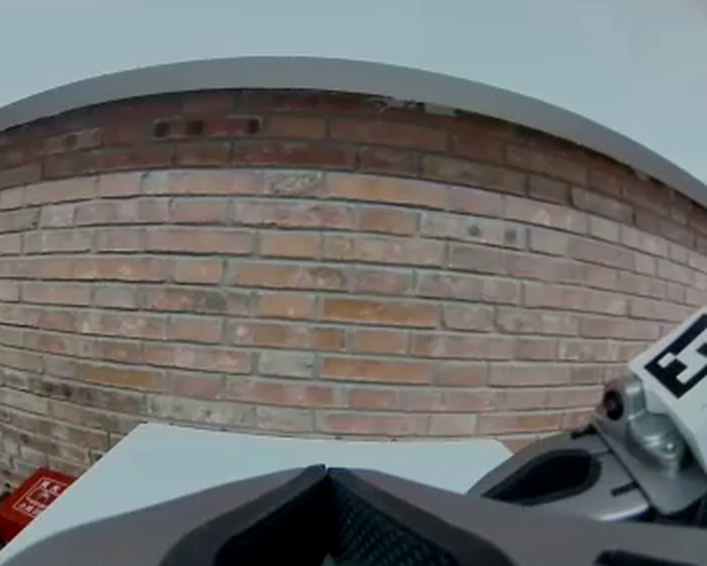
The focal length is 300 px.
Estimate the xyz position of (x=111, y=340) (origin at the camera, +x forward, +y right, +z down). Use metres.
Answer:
(0.524, -0.516, 0.112)

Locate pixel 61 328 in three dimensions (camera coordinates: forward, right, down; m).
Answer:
(0.507, -0.664, 0.086)

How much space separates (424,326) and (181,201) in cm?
54.2

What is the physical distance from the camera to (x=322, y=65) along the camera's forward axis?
1.456 feet

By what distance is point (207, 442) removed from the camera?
508mm

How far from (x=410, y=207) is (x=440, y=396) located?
39.2 centimetres

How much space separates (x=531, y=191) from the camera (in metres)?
0.618

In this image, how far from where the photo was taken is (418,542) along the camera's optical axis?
0.057 metres

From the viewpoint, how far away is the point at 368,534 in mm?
73

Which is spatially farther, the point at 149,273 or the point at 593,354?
the point at 593,354

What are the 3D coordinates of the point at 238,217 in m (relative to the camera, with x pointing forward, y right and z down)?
(0.551, -0.218, -0.128)

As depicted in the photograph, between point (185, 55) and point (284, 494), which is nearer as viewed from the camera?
point (284, 494)

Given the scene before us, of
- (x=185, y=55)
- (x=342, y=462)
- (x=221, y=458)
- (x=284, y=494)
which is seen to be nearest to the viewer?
(x=284, y=494)

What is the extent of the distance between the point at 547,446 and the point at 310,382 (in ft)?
1.533

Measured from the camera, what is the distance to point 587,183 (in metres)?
0.637

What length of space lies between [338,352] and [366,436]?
197mm

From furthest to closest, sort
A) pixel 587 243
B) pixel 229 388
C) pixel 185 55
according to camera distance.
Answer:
1. pixel 587 243
2. pixel 229 388
3. pixel 185 55

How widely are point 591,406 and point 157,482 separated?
0.990m

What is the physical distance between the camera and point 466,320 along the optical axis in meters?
0.607

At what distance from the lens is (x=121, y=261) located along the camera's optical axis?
0.525 metres

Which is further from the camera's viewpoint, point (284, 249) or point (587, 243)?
point (587, 243)

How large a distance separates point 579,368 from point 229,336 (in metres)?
0.814

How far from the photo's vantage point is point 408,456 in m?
0.549
